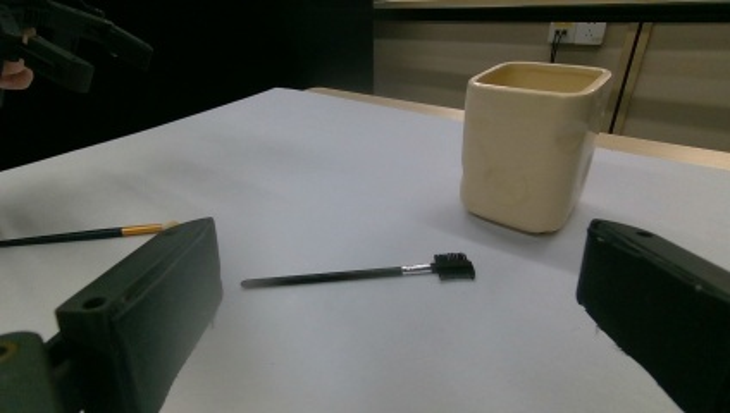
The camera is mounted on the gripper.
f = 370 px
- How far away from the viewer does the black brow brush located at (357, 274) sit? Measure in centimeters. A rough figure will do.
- I'd estimate 26cm.
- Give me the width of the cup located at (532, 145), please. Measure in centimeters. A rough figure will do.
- Looks like 9cm.
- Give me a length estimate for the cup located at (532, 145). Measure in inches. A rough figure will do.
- around 5in
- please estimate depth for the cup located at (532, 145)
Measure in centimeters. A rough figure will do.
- 25cm.
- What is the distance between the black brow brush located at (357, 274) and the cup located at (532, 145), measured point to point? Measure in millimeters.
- About 146mm apart.
